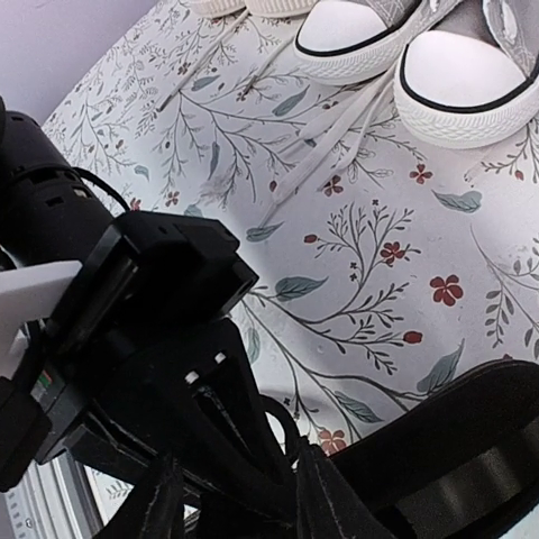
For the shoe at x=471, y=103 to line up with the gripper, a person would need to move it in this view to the left.
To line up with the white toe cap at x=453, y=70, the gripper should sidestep right.
